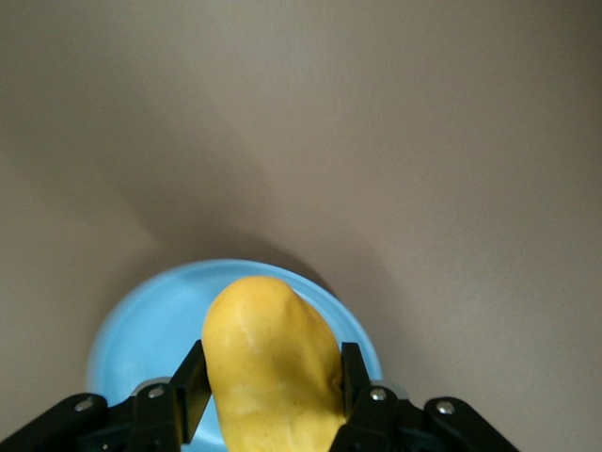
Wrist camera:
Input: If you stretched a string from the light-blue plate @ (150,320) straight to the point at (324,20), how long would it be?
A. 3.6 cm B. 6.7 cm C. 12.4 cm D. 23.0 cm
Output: D
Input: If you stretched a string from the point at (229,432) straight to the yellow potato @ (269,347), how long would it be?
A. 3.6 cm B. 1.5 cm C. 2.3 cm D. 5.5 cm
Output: A
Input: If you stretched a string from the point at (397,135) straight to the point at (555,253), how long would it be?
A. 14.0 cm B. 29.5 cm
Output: A
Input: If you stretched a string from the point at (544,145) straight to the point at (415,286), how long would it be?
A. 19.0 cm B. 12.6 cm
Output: B
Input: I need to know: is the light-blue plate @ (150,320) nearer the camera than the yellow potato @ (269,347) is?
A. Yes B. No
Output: B
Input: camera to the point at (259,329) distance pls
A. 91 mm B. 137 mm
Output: B
